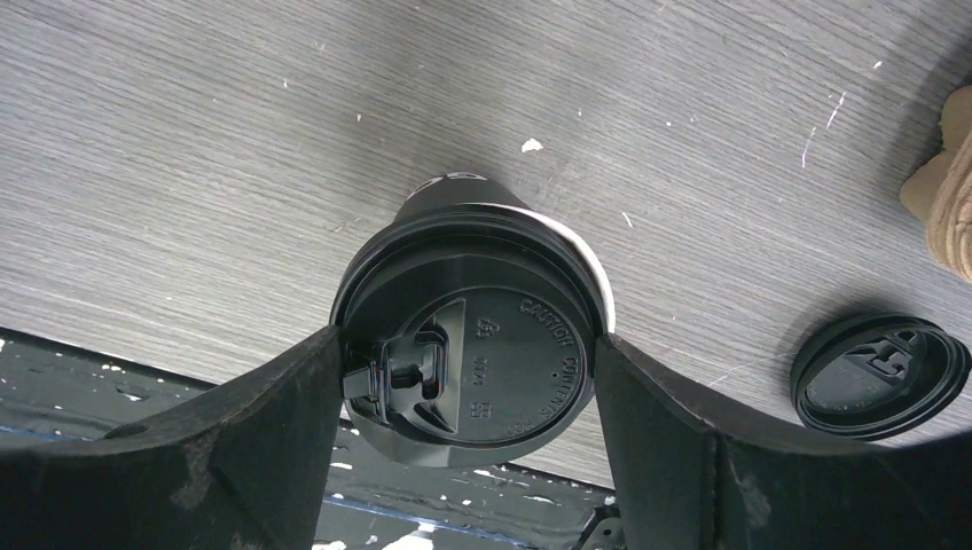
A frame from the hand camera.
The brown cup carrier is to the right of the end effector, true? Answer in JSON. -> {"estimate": true}
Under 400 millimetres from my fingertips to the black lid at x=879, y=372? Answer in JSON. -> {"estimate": true}
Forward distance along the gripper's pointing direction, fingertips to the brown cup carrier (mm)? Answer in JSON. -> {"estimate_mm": 102}
